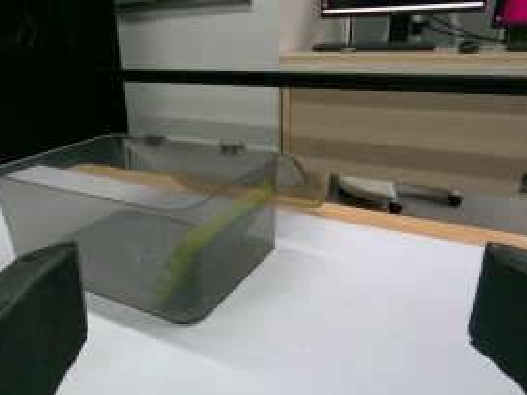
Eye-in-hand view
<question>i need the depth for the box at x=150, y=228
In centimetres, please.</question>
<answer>Looks like 29.6 centimetres.</answer>
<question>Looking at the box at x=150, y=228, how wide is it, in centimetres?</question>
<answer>Somewhere near 25.2 centimetres.</answer>
